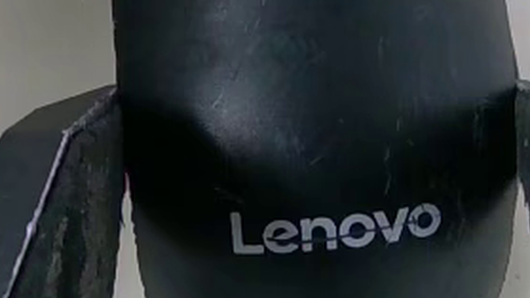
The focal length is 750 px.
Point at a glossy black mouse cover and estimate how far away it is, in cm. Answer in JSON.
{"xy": [314, 37], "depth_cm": 9.0}
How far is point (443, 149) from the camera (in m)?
0.088
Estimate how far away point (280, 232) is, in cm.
8.4
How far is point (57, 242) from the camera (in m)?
0.066
